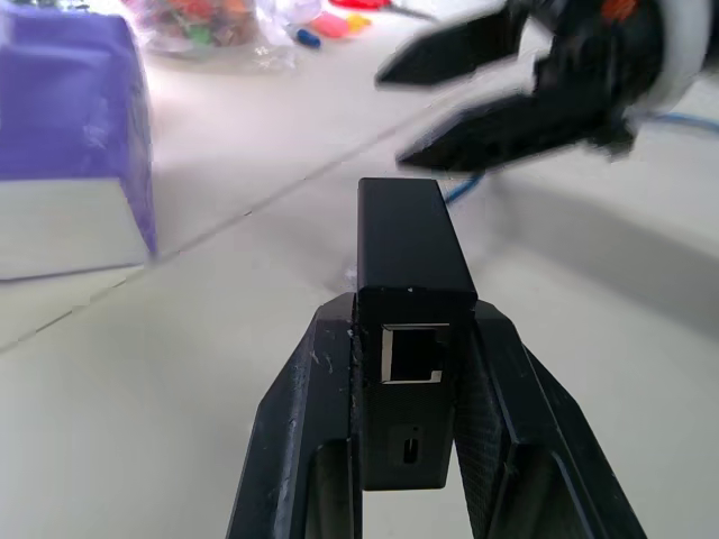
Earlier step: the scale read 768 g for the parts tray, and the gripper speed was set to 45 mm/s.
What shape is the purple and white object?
It is a rectangular block shape.
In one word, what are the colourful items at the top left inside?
Bag
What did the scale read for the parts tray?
768 g
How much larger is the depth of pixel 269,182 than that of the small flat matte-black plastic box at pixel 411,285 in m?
0.169 meters
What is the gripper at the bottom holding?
A small black box with a port
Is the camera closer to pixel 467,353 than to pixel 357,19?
yes
